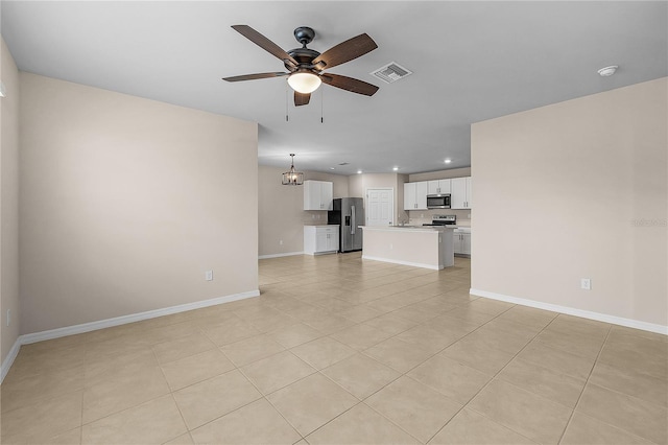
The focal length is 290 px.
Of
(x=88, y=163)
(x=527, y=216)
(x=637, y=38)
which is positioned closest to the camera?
(x=637, y=38)

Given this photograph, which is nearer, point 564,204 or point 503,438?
point 503,438

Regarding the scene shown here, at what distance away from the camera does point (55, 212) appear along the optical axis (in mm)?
2939

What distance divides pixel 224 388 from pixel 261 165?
264 inches

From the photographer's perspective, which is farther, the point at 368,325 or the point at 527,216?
the point at 527,216

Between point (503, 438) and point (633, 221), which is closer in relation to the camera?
point (503, 438)

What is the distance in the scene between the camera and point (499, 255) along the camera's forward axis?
410 cm

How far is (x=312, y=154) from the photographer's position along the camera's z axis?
258 inches

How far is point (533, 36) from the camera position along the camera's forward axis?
223cm

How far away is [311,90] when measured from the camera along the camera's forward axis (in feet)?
7.34

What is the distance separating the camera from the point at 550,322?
3.29 meters

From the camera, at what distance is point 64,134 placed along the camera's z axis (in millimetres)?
2973

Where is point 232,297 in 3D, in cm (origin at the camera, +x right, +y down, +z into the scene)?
(-144, 106, 411)

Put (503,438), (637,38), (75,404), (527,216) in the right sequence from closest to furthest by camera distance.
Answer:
(503,438), (75,404), (637,38), (527,216)

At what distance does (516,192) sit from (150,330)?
4.75 metres

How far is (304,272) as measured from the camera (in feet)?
20.3

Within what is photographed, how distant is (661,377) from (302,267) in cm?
551

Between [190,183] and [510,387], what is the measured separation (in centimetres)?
391

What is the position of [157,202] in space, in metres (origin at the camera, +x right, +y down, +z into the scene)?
(-2.14, -0.25, 3.51)

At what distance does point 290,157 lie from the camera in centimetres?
688

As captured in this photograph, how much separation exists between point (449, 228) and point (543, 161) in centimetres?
326

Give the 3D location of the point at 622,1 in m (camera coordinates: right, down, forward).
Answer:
(1.87, -1.43, 1.87)

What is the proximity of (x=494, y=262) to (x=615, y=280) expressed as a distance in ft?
4.11
